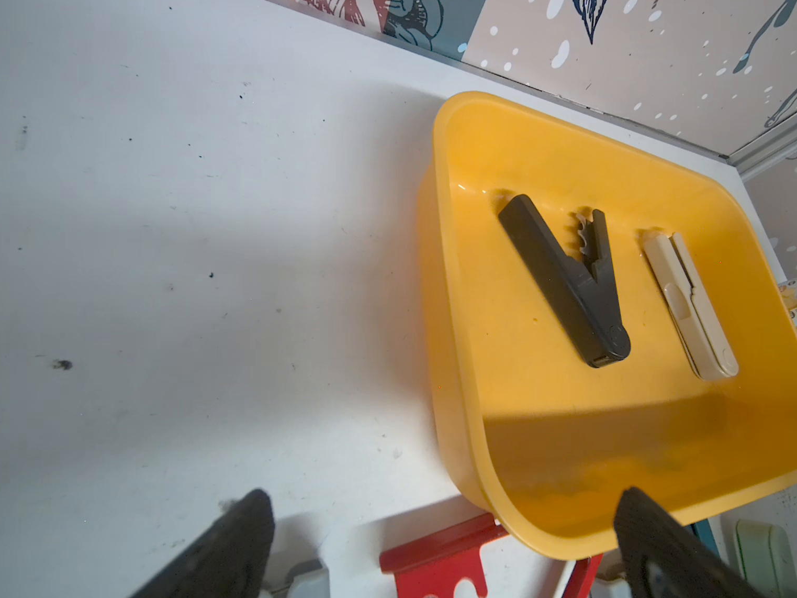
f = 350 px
Is the target, the black pruning pliers at pixel column 579, row 286, left or right of where the fingers are?
Answer: right
I want to know how far the black pruning pliers at pixel column 579, row 286 is from the camera. (Unit: inches) Round it.
Answer: ~10 in
